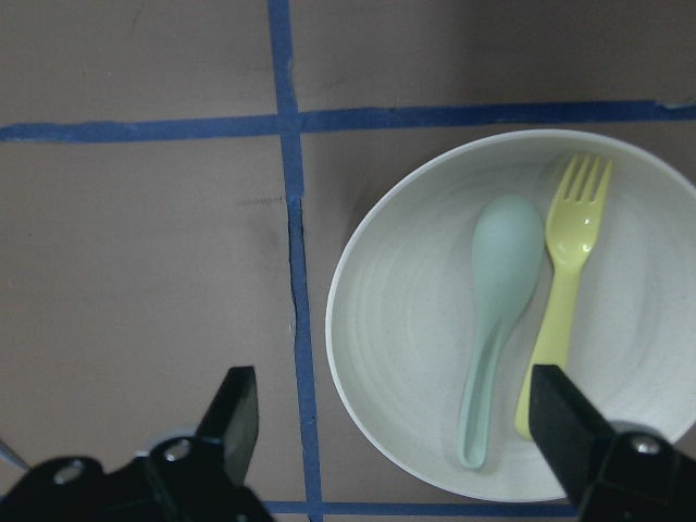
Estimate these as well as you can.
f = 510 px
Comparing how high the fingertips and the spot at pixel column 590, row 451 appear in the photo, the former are higher.
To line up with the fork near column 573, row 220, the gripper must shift right.
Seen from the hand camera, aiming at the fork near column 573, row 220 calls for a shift up.
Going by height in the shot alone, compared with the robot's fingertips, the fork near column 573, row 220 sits higher.
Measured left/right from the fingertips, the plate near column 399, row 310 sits 0.9 cm right.
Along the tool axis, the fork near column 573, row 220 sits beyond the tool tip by 9.7 cm.
